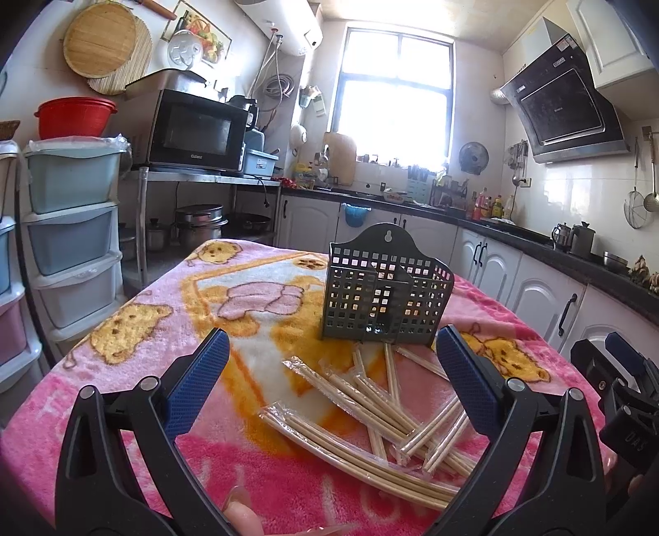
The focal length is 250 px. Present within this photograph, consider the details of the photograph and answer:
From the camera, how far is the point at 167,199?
43.26 inches

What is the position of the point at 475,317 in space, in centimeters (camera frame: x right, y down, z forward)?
(28.5, 10.6, 42.9)

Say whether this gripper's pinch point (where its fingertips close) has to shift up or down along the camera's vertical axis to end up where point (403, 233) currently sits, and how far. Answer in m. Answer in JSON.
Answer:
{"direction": "up", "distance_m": 0.080}

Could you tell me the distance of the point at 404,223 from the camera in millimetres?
1609

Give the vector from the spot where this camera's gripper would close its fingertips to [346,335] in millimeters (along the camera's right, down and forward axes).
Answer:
(24, 66, 213)

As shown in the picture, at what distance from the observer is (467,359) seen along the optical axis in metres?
0.079

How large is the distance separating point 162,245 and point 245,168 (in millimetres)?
627

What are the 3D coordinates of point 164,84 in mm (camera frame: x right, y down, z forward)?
(-549, -598, 556)

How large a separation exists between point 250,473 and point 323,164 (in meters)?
2.015

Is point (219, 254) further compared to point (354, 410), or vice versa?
point (219, 254)

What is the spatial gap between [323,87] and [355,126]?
0.499 metres

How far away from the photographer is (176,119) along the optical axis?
62.3 cm

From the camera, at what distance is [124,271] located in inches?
26.38

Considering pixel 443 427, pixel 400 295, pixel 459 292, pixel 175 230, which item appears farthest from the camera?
pixel 175 230

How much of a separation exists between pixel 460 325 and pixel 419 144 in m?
2.107

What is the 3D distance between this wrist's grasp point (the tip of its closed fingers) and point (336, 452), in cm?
12.1

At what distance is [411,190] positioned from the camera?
204.5cm

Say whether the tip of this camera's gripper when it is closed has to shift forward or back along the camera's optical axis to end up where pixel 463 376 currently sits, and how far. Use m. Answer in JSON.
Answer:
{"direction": "back", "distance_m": 0.051}

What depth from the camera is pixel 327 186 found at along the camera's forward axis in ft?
6.620

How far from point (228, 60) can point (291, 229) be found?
1.299 meters

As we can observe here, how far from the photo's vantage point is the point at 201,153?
2.492ft

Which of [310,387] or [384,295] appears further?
[384,295]

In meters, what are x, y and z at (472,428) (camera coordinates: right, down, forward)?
(0.149, 0.172, 0.191)

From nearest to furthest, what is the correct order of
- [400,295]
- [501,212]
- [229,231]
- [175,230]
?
[400,295] < [175,230] < [229,231] < [501,212]

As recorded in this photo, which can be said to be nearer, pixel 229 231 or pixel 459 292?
pixel 459 292

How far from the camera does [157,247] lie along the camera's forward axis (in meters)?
0.928

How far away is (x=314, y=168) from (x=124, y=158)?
1589mm
